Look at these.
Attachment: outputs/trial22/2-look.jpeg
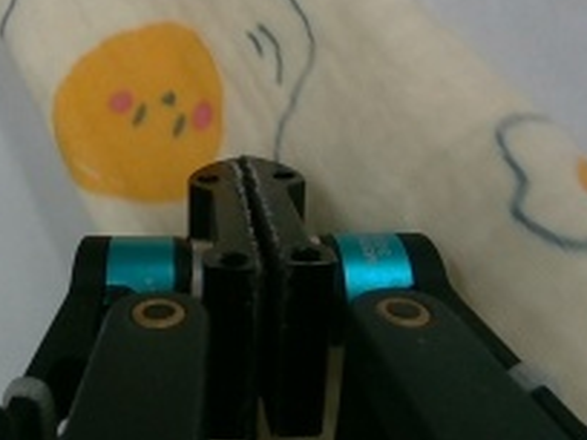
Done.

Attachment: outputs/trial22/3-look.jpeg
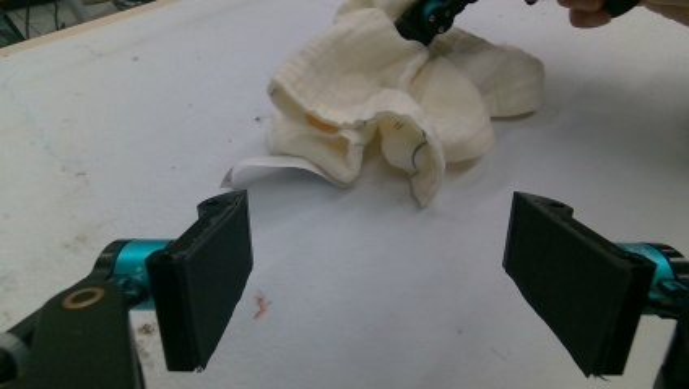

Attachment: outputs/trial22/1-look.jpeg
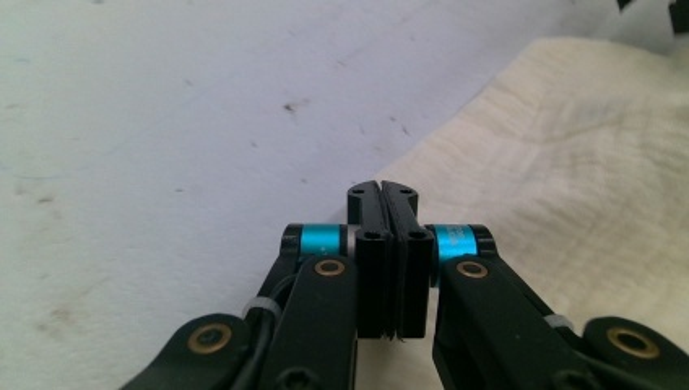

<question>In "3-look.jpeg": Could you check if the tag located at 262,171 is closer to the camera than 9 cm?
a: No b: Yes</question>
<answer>a</answer>
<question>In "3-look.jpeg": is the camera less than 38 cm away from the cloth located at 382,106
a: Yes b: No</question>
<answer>a</answer>
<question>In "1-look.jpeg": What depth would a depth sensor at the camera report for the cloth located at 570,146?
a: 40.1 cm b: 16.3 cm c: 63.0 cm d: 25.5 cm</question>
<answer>b</answer>
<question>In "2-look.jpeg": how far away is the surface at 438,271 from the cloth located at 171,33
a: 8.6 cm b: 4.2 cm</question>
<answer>a</answer>
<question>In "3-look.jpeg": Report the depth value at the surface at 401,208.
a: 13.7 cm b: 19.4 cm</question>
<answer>b</answer>
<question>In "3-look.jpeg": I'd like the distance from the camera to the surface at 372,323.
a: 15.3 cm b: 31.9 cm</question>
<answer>a</answer>
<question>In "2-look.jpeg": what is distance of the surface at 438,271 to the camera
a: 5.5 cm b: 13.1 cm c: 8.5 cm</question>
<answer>c</answer>
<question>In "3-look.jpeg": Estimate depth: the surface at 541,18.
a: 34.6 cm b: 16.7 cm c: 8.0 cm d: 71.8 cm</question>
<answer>a</answer>
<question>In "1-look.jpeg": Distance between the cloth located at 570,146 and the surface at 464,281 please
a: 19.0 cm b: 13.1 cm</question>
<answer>b</answer>
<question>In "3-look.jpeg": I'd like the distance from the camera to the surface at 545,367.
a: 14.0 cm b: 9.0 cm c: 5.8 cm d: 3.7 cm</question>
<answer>a</answer>
